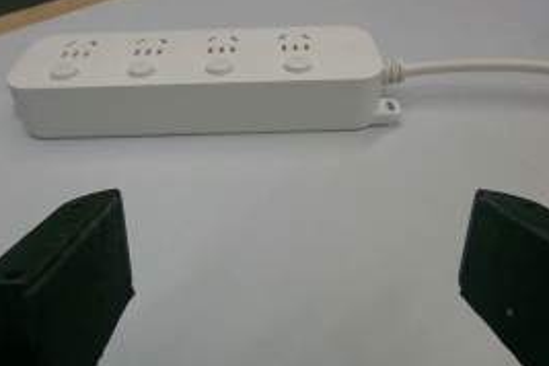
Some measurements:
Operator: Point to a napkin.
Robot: No napkin in view
